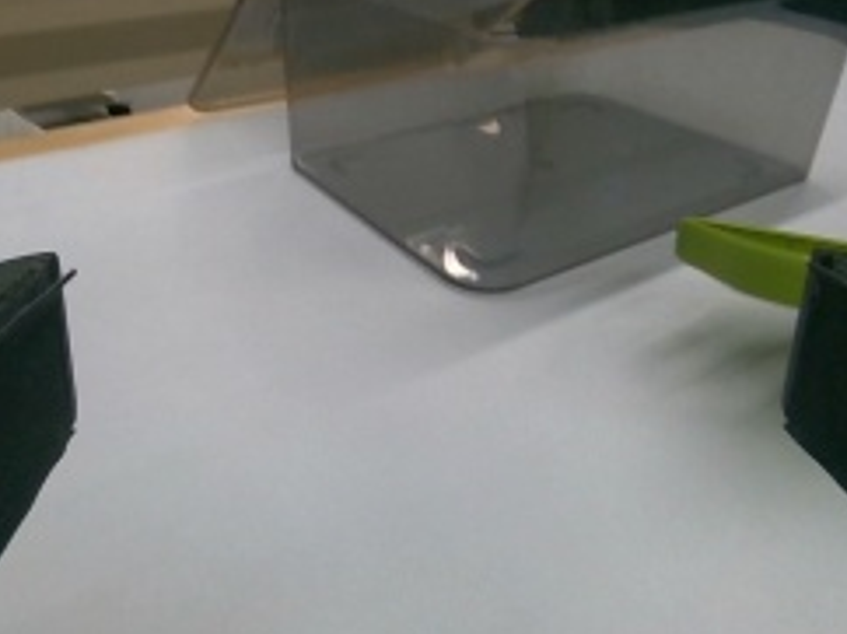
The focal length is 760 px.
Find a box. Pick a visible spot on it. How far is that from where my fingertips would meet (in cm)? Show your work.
Where the fingertips would meet: pixel (414, 278), depth ≈ 11.2 cm
Box: pixel (558, 92), depth ≈ 25.8 cm
Ahead = object depth − fingertip depth = 25.8 − 11.2 = 14.6 cm
Right of the fingertips ≈ 6.3 cm
Down from the fingertips ≈ -5.4 cm
Straight-line distance = √(ahead² + right² + down²) = √(14.6² + 6.3² + (-5.4)²) = 16.8 cm
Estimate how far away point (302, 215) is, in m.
0.349
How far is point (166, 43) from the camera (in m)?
1.512
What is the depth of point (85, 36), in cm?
142.2
